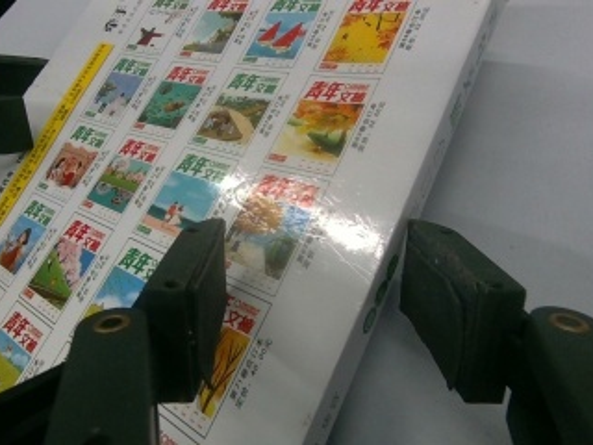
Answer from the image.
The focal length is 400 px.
distance to the spot at (302, 280) minus distance to the spot at (530, 414)	2.6 cm
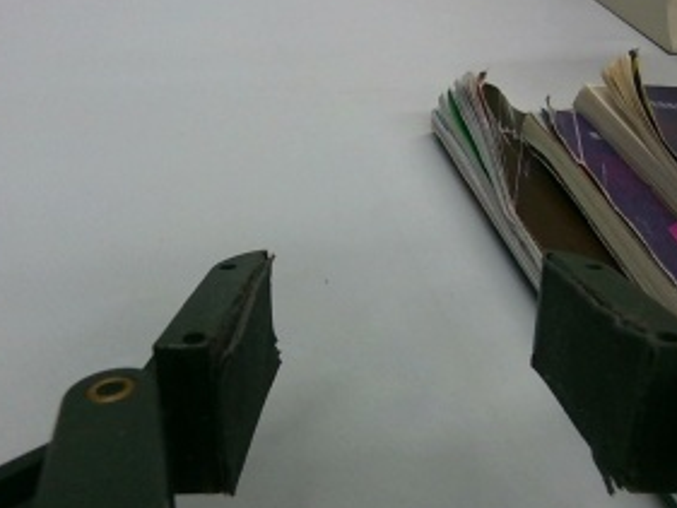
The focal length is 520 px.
distance to the spot at (485, 314) minus distance to the spot at (220, 381)	8.1 cm
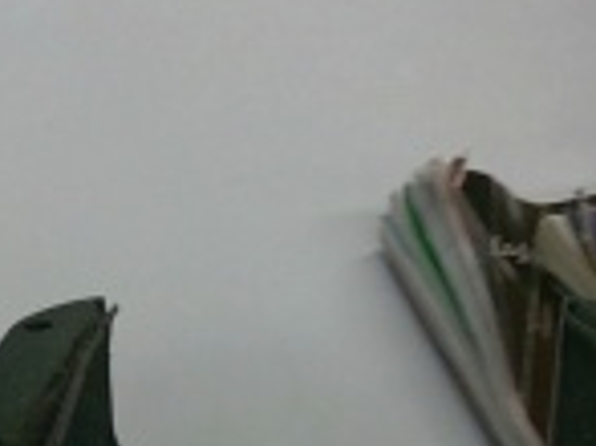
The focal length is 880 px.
distance to the spot at (111, 50) minus distance to the spot at (249, 229)	5.2 cm
